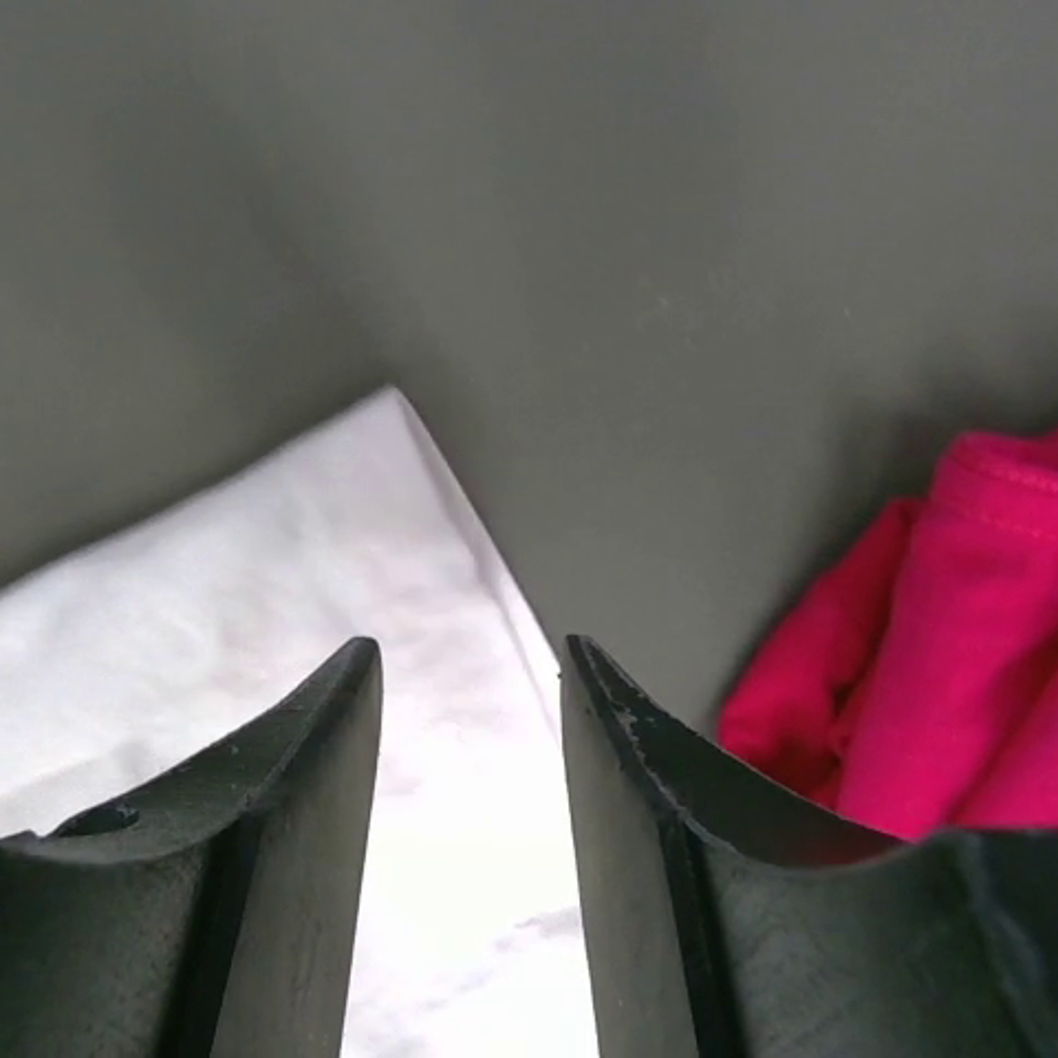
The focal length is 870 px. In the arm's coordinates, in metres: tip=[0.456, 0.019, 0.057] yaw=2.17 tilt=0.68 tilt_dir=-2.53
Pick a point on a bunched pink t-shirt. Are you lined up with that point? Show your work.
Bunched pink t-shirt: at (1043, 638)
Where the gripper would land if it went straight down: (473, 605)
Error right in the picture ≈ 0.099 m
Error up in the picture ≈ 0.004 m
Picture right, in the arm's axes = (cos(yaw), sin(yaw)) = (cos(2.17), sin(2.17)) = (-0.564, 0.826)
Picture up, in the arm's axes = (-sin(yaw), cos(yaw)) = (-0.826, -0.564)
Move = error right · picture right + error up · picture up = 0.099 · (-0.564, 0.826) + 0.004 · (-0.826, -0.564) = (-0.059, 0.080) m
New position = tip + move = (0.456, 0.019) + (-0.059, 0.080) = (0.397, 0.099) m
Length of the move = √((-0.059)² + 0.080²) = 0.099 m
Lined up (within 0.02 m)? 0.099 ≥ 0.02, so no
